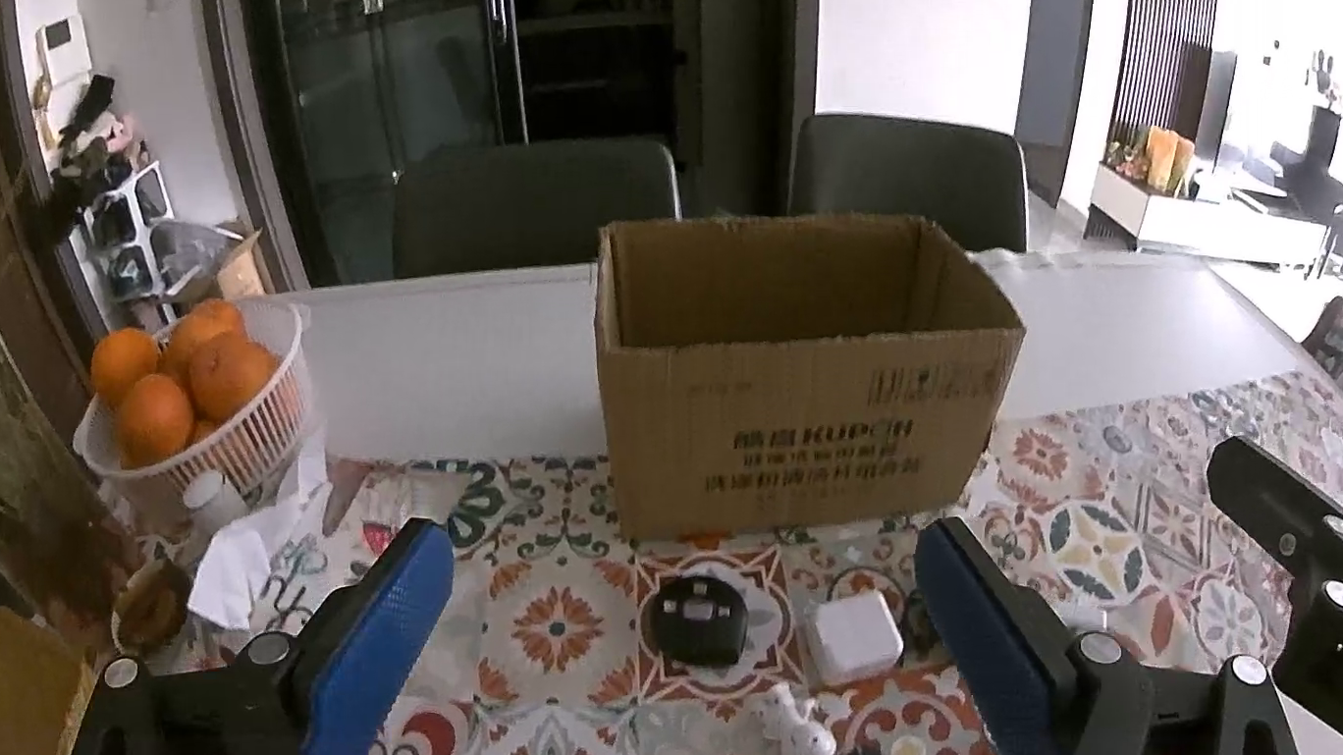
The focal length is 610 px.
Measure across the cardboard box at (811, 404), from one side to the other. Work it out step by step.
Physical size ≈ 20.8 cm
Edges: (806, 216), (815, 527)
Size in the image = √((815 - 806)² + (527 - 216)²) = 311 px
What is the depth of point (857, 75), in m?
1.330
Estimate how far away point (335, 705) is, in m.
0.063
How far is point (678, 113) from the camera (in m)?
1.618
